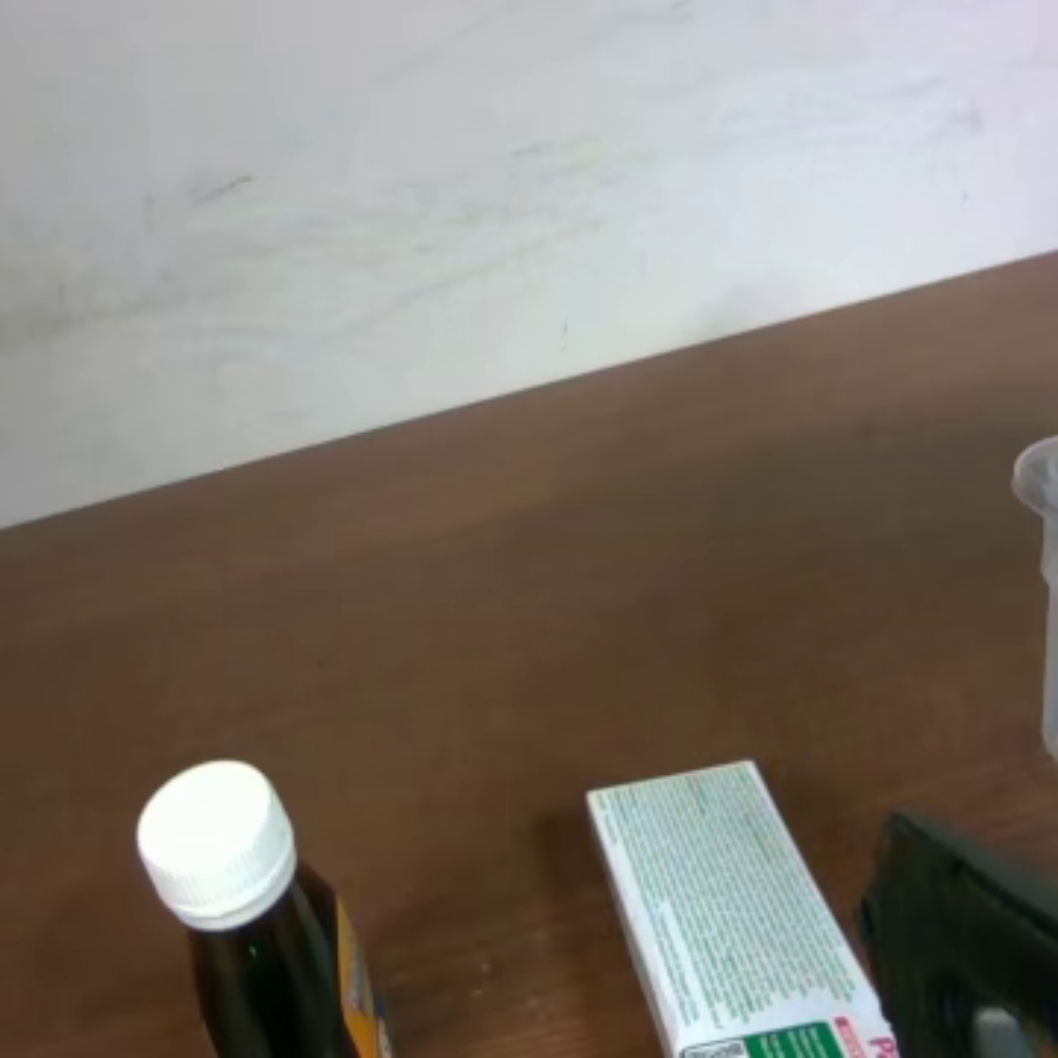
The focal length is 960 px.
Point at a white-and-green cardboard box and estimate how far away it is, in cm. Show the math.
Pixel: (747, 968)
Opposite edges: (636, 961), (820, 897)
Size in pixels = sqrt((820 - 636)^2 + (961 - 897)^2) = 195 px
Real size ≈ 5.1 cm
Distance = focal length * real size / size in pixels = 960 * 5.1 / 195 = 25.1 cm
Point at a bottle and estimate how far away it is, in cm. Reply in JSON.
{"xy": [283, 985], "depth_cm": 18.6}
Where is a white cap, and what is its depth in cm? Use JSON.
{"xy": [213, 824], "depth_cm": 17.3}
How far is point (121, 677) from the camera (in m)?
0.46
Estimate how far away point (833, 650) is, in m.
0.36
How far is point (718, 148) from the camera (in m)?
0.58
